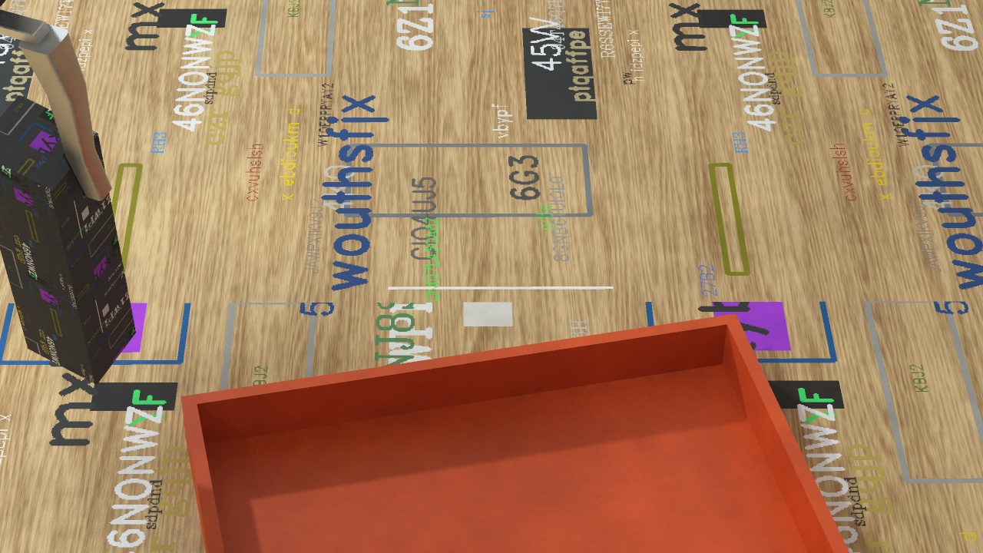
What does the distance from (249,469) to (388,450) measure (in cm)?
7.6

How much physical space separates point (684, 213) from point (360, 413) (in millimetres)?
268

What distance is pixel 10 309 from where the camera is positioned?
1.254m

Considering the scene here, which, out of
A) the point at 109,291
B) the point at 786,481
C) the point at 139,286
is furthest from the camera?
the point at 139,286

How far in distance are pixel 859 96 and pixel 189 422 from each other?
1.754 feet

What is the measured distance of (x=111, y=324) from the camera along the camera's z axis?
108.4 cm

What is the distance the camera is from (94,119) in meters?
1.394

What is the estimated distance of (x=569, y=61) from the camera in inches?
57.14

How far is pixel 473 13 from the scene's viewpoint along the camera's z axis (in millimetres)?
1493

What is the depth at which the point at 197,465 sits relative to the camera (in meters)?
1.115

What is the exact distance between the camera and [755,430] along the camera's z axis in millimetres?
1178

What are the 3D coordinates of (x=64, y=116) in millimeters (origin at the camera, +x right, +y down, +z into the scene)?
(-183, -69, 919)

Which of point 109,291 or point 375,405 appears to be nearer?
point 109,291

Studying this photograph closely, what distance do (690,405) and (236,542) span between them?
0.265 metres

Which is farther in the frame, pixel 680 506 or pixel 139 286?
pixel 139 286

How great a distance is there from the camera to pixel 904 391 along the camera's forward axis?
121.3cm

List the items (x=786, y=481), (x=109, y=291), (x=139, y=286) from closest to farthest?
(x=109, y=291) < (x=786, y=481) < (x=139, y=286)

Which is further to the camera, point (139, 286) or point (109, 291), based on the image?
point (139, 286)

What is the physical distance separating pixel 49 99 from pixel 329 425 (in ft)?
1.071

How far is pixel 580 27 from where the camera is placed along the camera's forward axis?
58.34 inches

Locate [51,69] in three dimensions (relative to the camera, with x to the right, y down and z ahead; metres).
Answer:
(-0.183, -0.086, 0.890)

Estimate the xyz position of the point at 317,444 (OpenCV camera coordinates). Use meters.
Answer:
(-0.095, 0.092, 1.171)

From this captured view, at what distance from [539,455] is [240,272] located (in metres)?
0.233
